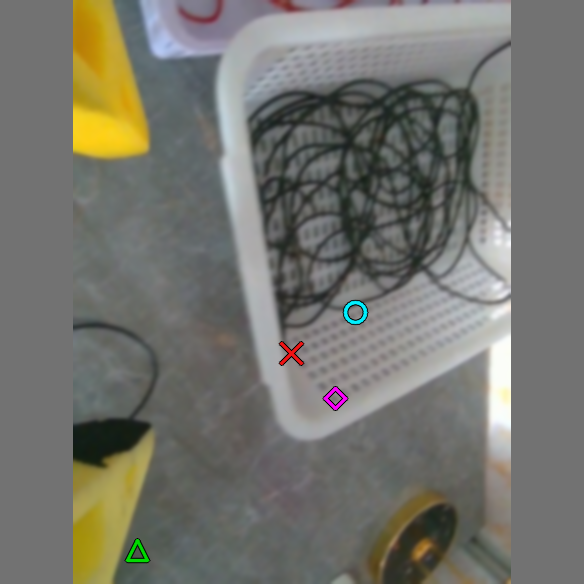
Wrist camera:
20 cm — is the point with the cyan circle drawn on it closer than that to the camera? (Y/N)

N

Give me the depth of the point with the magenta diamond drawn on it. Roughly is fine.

32 cm

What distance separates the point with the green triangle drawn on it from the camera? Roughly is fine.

38 cm

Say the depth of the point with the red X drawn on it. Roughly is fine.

36 cm

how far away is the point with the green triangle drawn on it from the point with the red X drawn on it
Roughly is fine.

23 cm

